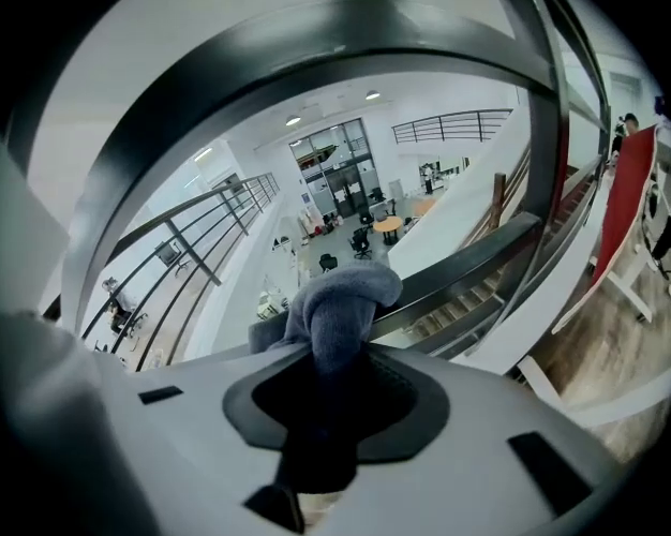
The surface at (307, 172) and the cloth seen at (342, 303): which is further from the camera?
Answer:
surface at (307, 172)
distance from camera to the surface at (375, 144)? Give it in cm. Digits only.
Answer:
637
Please report the distance between the lens and the surface at (367, 185). Give it in cm. Digits only.
Answer:
784
Is the surface at (370, 120) in excess of 280cm from the lens? Answer yes or no.
Answer:
yes
The cloth seen at (342, 303) from the surface at (367, 185), distance? Give it in cm. Digits only.
Answer:
901
Guess how far the surface at (393, 133) is from the lens. Give it in cm. Digits only.
Answer:
604
